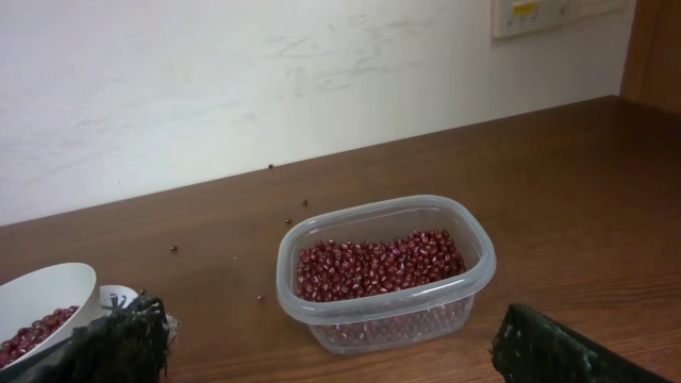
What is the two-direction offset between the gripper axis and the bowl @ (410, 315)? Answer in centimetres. right: 5.1 and down: 11.0
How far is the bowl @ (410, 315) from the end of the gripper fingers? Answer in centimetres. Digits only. 16.6
